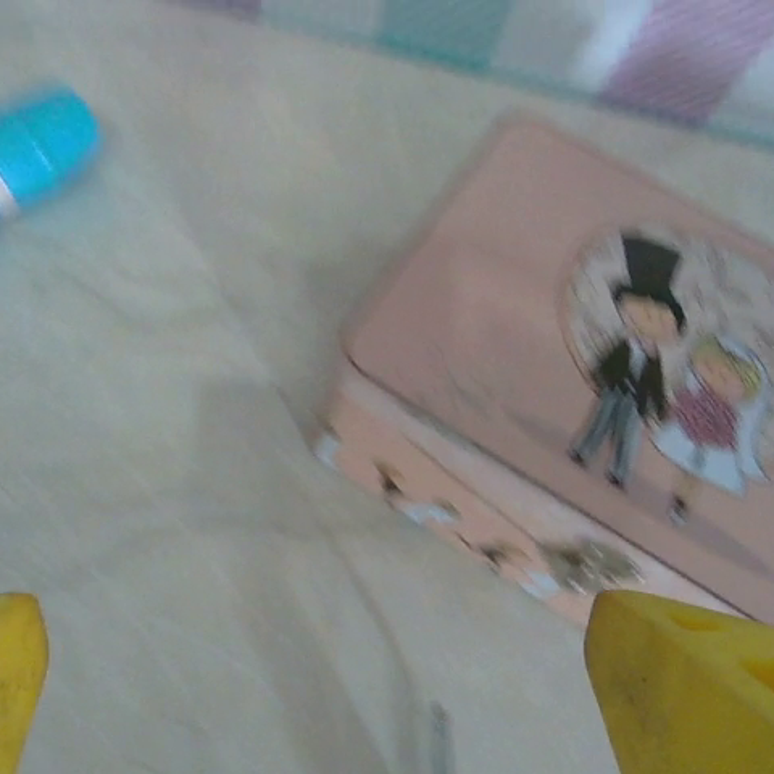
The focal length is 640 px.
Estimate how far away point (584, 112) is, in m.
0.45
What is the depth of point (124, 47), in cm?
40.9
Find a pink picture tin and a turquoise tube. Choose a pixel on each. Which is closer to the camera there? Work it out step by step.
Pink picture tin: at (582, 386), depth ~ 23.6 cm
Turquoise tube: at (41, 137), depth ~ 31.1 cm
Compare the depths: 23.6 < 31.1
Answer: pink picture tin
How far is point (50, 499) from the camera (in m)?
0.27
